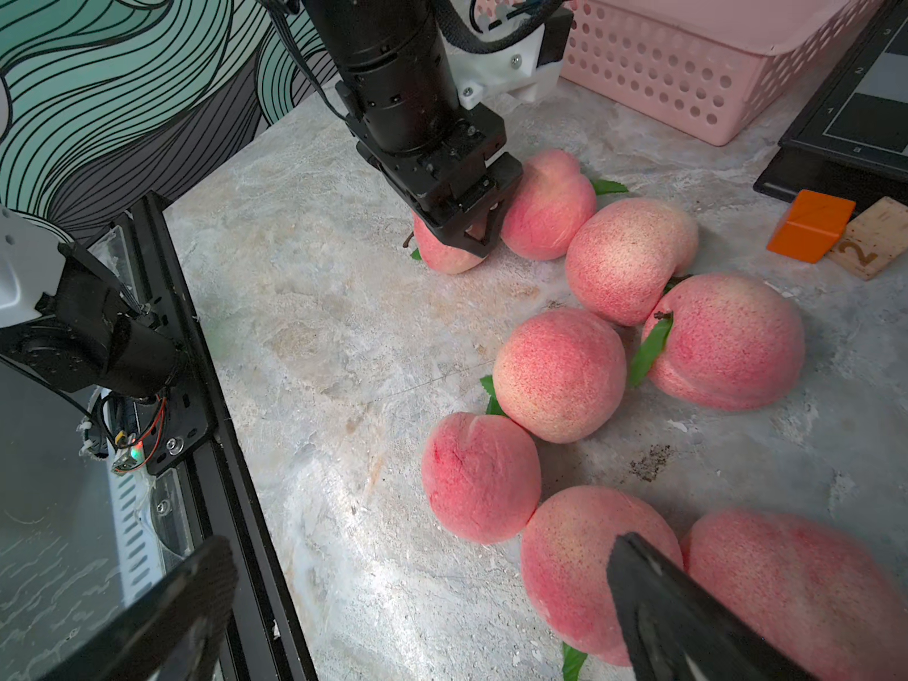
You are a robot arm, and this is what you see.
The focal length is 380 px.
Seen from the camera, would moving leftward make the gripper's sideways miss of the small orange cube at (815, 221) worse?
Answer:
Yes.
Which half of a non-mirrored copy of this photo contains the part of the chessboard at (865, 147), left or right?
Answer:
Right.
